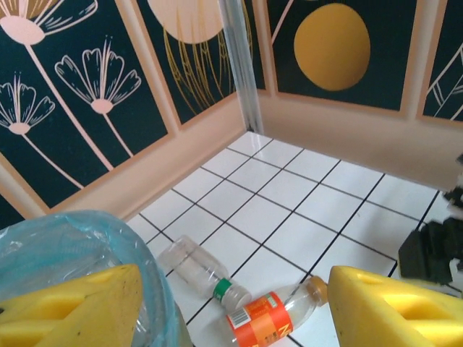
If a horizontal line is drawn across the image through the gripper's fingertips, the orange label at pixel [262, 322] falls below it.
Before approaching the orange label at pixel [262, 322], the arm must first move 40 millimeters to the right and 264 millimeters down.
